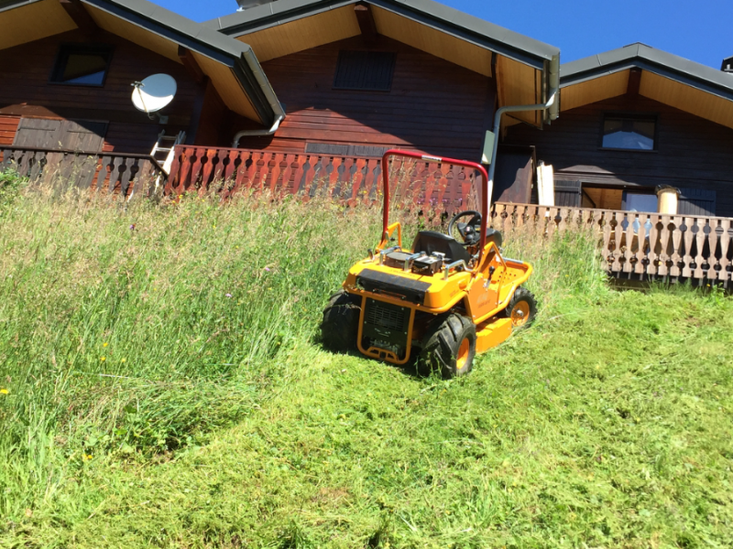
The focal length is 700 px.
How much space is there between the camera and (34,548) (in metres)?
3.42

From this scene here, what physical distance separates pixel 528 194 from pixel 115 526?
11.3 metres

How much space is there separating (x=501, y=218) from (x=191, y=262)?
20.8 ft

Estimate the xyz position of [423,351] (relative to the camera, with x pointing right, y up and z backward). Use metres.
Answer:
(0.45, -0.61, -5.54)

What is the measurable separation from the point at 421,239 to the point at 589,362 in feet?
5.97

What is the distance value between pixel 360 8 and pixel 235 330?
31.9 ft

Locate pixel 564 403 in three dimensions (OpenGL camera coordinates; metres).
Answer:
(1.49, -0.97, -5.24)

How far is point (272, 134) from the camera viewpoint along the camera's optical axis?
14.1 meters

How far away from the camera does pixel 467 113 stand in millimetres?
13416

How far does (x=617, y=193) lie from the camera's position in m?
16.3

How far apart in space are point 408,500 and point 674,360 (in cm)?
339

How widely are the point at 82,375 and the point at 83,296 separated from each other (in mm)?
648

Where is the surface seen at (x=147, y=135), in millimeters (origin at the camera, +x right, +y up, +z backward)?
(-4162, 2636, -13499)

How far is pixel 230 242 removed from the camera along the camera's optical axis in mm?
6262

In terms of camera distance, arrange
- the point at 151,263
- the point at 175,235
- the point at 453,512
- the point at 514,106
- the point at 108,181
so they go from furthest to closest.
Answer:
1. the point at 514,106
2. the point at 108,181
3. the point at 175,235
4. the point at 151,263
5. the point at 453,512

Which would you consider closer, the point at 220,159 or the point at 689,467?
the point at 689,467

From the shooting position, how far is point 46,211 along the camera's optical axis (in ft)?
22.0

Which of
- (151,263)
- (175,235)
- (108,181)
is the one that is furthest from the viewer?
(108,181)

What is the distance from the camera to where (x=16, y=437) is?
3.90 m

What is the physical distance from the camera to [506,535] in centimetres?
367

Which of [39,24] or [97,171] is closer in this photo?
[97,171]

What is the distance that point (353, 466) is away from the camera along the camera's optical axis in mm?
4234

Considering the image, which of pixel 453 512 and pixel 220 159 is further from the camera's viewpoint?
pixel 220 159
